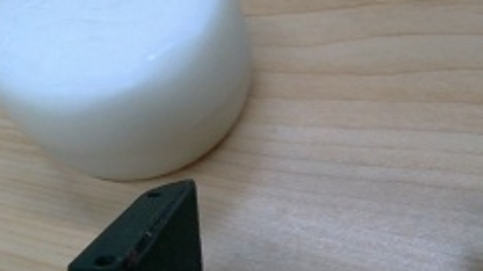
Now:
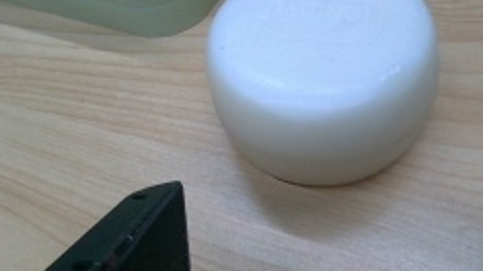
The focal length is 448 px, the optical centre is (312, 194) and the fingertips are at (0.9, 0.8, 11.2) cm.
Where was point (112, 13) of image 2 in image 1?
out of view
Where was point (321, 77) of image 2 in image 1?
[88, 60]
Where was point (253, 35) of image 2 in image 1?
[21, 19]
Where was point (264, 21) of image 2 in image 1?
[35, 2]
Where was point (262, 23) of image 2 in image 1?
[33, 5]
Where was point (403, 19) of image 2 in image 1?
out of view
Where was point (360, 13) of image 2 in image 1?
out of view
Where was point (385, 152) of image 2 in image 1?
[189, 138]
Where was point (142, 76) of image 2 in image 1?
out of view
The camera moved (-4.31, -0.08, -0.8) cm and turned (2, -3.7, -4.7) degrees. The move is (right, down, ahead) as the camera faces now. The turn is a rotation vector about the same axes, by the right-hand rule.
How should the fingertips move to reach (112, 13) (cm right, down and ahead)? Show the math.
Match in image 1: out of view, so can't triangulate
Estimated depth ≈ 17.4 cm
Right of the camera = (x - centre x) · depth / focal length = (112 - 312) · 17.4 / 448 = -7.8 cm
Down from the camera = (y - centre y) · depth / focal length = (13 - 194) · 17.4 / 448 = -7.0 cm
From the fingertips = (right, down, depth) - fingertips = (-7.8, -7.0, 17.4) - (0.9, 0.8, 11.2) = (-8.7, -7.8, 6.2) cm
If I closed now, would that point be between the fingertips? no
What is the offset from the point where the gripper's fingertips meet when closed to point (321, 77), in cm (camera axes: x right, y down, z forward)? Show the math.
Match in image 1: (88, 60)
Lens distortion: small
Corrected for the turn = (88, 60) rotated by (-2, 3.7, 4.7) degrees = (136, 64)
Parallax in x = 136 - 321 = -185 px
Pixels from centre = 136 - 312 = -176 px
Depth = (focal length · move right - pixels from centre · move ahead) / parallax = (448 · (-4.31) - (-176) · (-0.8)) / (-185) = (-1930.88 - 140.8) / (-185) = -2071.68 / (-185) = 11.2 cm
Right of the camera = (x - centre x) · depth / focal length = (321 - 312) · 11.2 / 448 = 0.2 cm
Down from the camera = (y - centre y) · depth / focal length = (77 - 194) · 11.2 / 448 = -2.9 cm
From the fingertips = (right, down, depth) - fingertips = (0.2, -2.9, 11.2) - (0.9, 0.8, 11.2) = (-0.7, -3.7, 0.0) cm
If I closed now, would that point be between the fingertips? no
